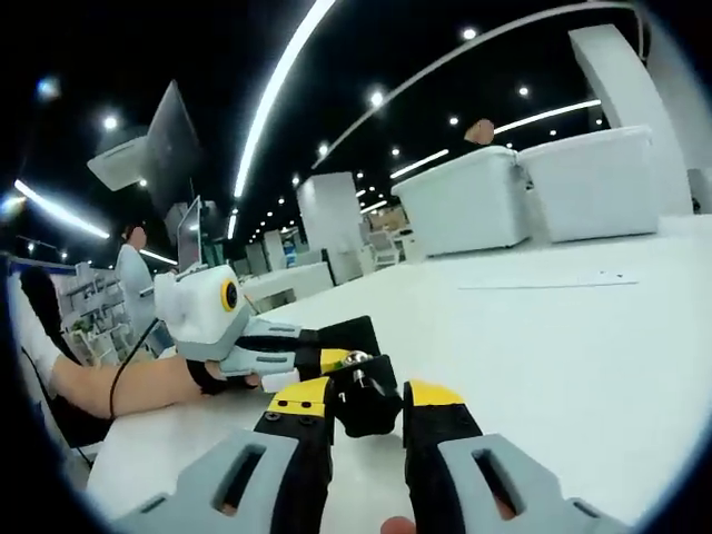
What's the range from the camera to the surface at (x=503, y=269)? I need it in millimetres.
392
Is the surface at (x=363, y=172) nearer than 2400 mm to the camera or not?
No
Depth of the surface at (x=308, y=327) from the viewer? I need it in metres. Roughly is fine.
0.39
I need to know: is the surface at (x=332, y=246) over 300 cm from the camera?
Yes
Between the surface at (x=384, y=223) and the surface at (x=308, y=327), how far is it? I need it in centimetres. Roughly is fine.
367
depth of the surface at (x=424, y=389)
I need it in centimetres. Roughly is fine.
9
